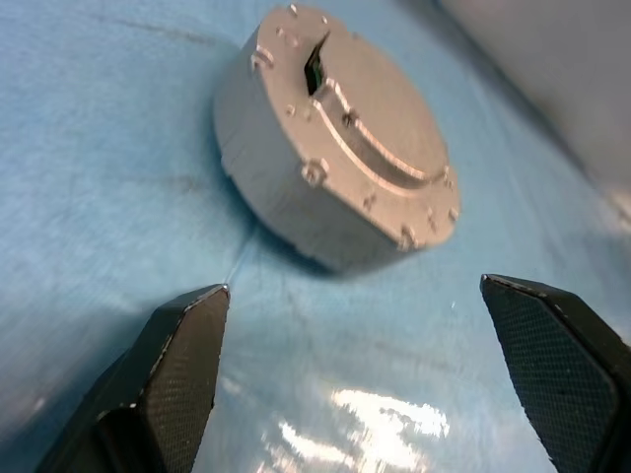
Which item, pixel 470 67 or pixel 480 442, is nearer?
pixel 480 442

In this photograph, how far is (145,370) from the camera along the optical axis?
6.2 cm

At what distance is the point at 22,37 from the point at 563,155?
52.2cm

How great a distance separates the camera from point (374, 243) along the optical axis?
0.122m

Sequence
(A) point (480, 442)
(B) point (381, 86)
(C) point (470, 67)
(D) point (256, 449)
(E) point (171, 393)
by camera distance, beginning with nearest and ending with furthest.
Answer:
(E) point (171, 393), (D) point (256, 449), (B) point (381, 86), (A) point (480, 442), (C) point (470, 67)

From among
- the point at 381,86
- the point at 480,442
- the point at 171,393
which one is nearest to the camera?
the point at 171,393

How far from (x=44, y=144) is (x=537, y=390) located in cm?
13.4

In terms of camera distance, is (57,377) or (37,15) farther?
(37,15)

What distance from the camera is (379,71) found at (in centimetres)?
14.2

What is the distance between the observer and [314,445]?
0.119 m

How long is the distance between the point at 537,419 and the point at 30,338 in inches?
4.43

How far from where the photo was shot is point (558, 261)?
32.9 cm

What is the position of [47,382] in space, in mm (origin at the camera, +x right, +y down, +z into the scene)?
(-60, 32, 86)

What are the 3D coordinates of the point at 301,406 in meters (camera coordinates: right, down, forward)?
(-0.005, 0.052, 0.122)

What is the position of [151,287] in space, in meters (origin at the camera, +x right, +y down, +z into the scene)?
(-0.046, 0.013, 0.107)

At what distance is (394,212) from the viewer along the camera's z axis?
0.405 feet

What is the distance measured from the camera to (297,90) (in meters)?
0.114

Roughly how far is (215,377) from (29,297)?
4.8 centimetres

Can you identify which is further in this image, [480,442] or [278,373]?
[480,442]

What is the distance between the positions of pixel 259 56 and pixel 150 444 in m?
0.099

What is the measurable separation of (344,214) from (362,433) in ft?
0.250

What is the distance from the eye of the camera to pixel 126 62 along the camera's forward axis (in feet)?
0.420

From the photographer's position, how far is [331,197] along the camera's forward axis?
0.109 meters
